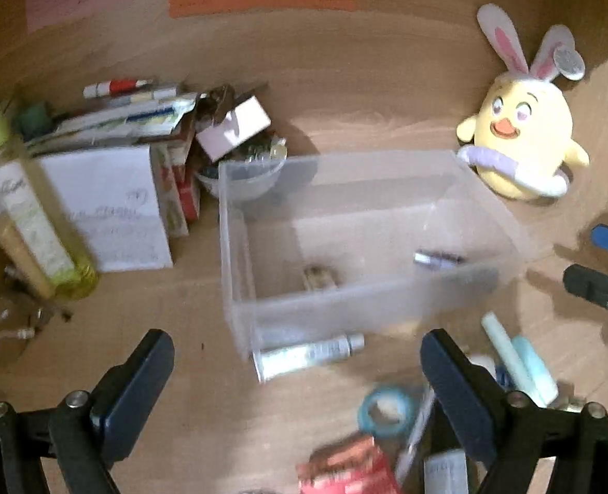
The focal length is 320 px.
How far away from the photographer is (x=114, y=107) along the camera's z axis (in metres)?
0.243

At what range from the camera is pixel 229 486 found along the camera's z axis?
6.55 inches

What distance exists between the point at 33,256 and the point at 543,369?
0.468 meters

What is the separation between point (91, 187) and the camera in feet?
0.724

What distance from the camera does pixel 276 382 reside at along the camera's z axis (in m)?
0.225

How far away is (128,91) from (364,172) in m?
0.275

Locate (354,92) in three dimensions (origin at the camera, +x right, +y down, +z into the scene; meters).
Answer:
(0.066, -0.199, 0.374)

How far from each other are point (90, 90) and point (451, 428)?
1.528 feet

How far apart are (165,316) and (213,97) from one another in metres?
0.231

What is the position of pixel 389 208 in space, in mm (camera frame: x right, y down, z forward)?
(101, -45, 365)

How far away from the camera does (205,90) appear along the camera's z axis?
1.075ft

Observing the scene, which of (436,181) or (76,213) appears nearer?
(76,213)

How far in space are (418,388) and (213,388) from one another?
0.516 feet

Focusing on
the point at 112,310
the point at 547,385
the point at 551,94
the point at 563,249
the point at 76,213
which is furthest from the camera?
the point at 563,249

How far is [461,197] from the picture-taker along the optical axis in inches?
12.78

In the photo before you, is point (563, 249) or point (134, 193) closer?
point (134, 193)

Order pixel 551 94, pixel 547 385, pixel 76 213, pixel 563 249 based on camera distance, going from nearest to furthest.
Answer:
pixel 547 385 → pixel 76 213 → pixel 551 94 → pixel 563 249

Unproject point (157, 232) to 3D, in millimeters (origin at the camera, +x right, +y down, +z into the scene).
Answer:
(-132, -13, 268)

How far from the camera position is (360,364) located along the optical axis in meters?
0.237

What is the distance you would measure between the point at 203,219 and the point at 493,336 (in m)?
0.322

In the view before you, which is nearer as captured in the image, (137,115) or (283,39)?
(137,115)

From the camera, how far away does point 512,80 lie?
0.313 metres

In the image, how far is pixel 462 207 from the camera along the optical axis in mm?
325
